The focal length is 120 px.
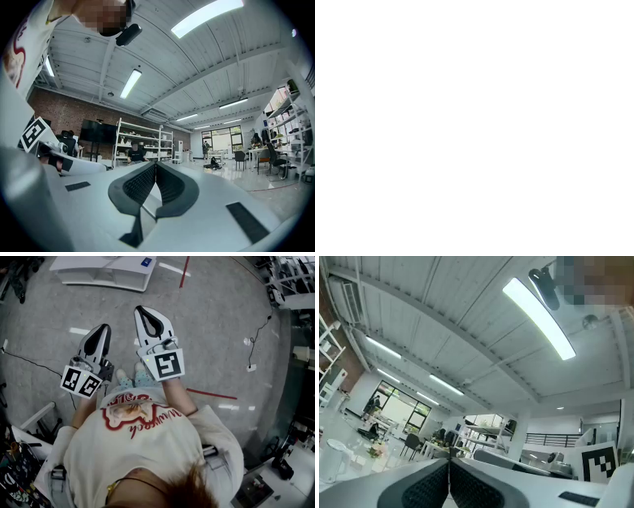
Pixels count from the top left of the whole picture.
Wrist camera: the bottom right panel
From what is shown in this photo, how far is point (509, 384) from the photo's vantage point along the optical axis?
3.277m

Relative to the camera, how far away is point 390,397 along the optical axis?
15.410ft

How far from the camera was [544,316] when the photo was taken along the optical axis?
1.247 meters

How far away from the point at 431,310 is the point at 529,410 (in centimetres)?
330.3

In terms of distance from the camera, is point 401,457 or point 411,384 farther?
point 411,384

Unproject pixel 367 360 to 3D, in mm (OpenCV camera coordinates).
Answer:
(-5056, -1181, 4402)

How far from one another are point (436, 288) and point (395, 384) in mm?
4834

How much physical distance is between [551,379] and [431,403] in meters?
4.833

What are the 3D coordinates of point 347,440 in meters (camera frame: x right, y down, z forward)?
(-2.794, 1.276, 1.580)

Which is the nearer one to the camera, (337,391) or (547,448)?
(337,391)

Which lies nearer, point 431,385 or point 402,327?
point 402,327

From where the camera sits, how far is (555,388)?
2795mm

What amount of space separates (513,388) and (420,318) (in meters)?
2.831

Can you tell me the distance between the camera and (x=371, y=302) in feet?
6.410

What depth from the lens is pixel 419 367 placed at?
3515mm

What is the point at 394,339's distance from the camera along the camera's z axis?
3.045 metres

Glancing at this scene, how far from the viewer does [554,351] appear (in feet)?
6.740

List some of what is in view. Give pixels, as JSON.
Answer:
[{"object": "kettle", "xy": [334, 459]}]
